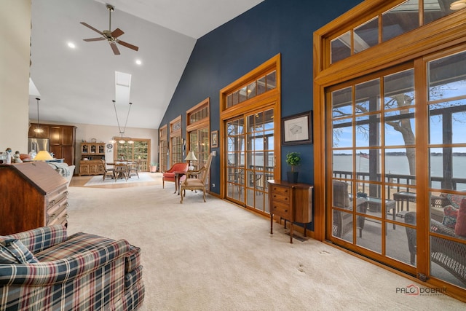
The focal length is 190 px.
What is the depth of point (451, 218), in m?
1.54
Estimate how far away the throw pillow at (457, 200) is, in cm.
152.1
